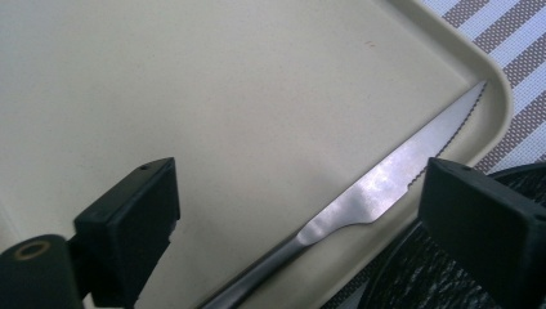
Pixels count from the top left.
true distance the point at (157,232) to the point at (294,74): 119 mm
distant one of the point at (416,245), the point at (157,232): The point at (416,245)
the point at (104,219) vs the point at (347,36) farther: The point at (347,36)
the point at (294,74) z distance from camera: 165 mm
the point at (323,147) range from camera: 156 mm
